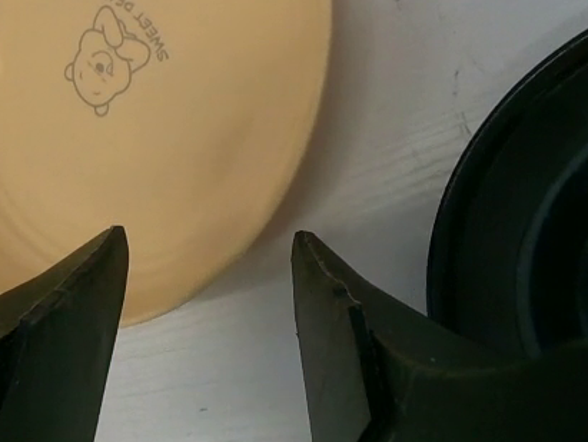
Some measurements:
Q: How far into the scene is the spot at x=57, y=435, counting from the camera? Roughly is fine.
A: 9cm.
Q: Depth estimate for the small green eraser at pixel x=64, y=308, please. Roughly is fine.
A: Not in the image.
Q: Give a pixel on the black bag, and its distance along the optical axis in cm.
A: Not found.
Q: How far off is the spot at x=512, y=236 from whoever took this picture? Roughly is fine.
A: 15cm.
